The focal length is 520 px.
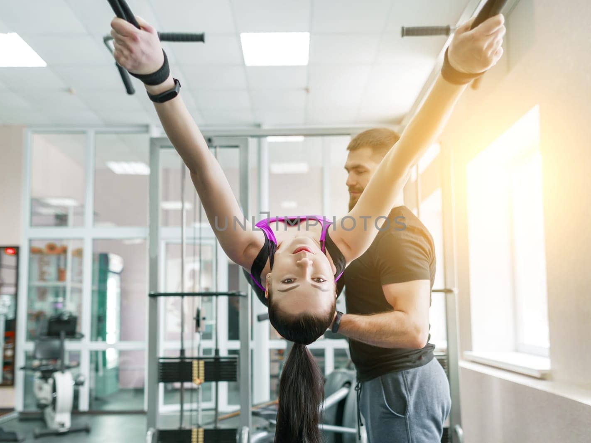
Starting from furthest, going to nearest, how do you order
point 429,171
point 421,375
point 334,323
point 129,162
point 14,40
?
point 129,162, point 429,171, point 14,40, point 421,375, point 334,323

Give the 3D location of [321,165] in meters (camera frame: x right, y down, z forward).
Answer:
(0.33, -0.71, 6.63)

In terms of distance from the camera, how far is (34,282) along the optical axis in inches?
250

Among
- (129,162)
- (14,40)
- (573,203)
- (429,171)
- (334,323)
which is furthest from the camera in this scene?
(129,162)

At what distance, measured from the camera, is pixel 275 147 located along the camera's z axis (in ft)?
21.4

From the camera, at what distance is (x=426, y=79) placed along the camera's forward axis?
481 cm

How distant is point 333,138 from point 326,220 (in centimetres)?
510

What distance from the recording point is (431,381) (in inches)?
59.4

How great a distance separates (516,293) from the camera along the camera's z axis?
150 inches

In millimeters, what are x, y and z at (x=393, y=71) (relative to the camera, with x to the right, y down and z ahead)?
(888, -1351, 4682)

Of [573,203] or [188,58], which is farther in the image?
[188,58]

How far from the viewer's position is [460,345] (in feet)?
13.4

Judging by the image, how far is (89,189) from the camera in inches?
253

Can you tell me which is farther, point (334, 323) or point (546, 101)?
point (546, 101)

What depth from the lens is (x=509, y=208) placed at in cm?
385

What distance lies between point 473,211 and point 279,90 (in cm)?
233

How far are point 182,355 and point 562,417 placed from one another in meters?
1.89

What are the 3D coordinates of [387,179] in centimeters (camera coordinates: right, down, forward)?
(21, -9, 116)

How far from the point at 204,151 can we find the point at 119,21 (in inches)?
11.7

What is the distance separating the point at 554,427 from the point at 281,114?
14.3 ft

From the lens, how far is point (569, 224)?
236cm

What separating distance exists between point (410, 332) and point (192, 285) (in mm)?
5606
